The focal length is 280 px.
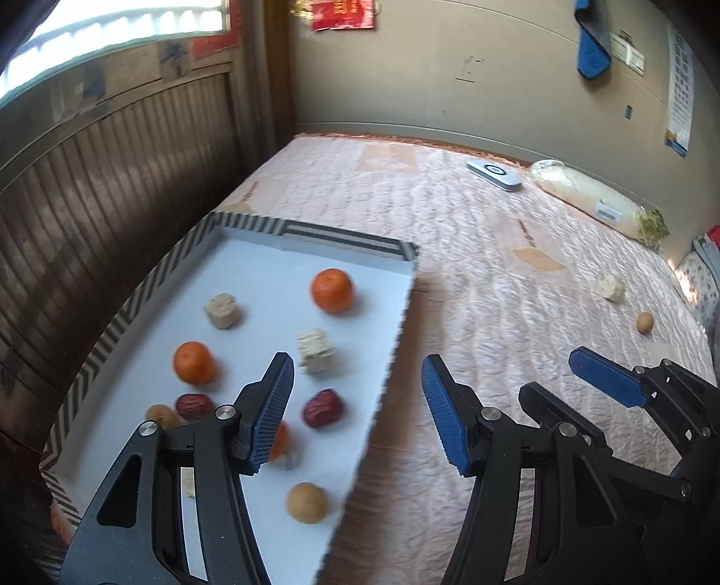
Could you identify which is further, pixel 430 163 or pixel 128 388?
pixel 430 163

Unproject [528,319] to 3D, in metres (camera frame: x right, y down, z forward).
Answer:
(0.158, 0.023, 0.218)

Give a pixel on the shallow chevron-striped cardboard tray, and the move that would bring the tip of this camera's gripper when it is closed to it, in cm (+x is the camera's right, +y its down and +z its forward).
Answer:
(135, 293), offset (-19.5, -3.6, 5.8)

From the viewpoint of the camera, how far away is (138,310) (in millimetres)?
194

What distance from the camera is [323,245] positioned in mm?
256

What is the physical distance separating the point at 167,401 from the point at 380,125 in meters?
0.769

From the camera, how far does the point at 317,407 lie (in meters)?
0.155

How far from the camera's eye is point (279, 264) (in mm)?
260

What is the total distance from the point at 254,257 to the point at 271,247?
21mm

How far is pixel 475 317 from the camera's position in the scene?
221 millimetres

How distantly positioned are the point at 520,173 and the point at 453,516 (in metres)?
0.567

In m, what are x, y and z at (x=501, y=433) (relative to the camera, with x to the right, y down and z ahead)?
(0.042, 0.040, 0.065)

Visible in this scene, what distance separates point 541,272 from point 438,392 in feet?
0.829

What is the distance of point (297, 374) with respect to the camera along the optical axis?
186mm

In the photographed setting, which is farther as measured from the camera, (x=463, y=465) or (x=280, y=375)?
(x=280, y=375)

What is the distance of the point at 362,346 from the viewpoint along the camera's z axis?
20.2cm

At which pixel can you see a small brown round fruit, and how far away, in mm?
[307,503], 113 mm

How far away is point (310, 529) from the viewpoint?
0.116 metres

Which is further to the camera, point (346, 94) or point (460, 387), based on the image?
point (346, 94)
